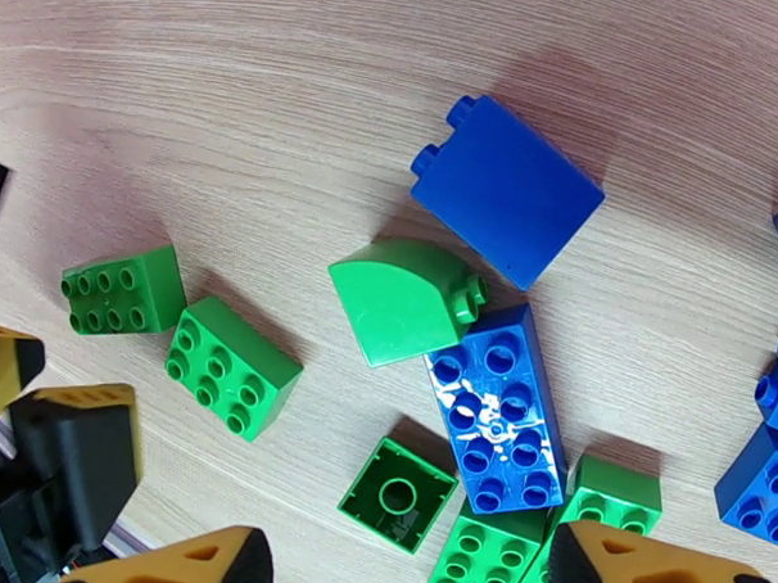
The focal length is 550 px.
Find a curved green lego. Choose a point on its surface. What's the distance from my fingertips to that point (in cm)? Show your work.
Where the fingertips would meet: at (414, 553), depth ≈ 9.0 cm
Curved green lego: at (405, 298), depth ≈ 14.4 cm
Forward = object depth - fingertip depth = 14.4 - 9.0 = 5.4 cm
Right of the fingertips ≈ -0.1 cm
Down from the fingertips ≈ -4.5 cm
Total distance = √(forward² + right² + down²) = √(5.4² + (-0.1)² + (-4.5)²) = 7.0 cm
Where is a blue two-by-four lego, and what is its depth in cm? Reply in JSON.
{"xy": [494, 408], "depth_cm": 15.7}
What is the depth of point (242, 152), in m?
0.18
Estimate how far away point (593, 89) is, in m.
0.14
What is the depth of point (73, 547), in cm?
15.2
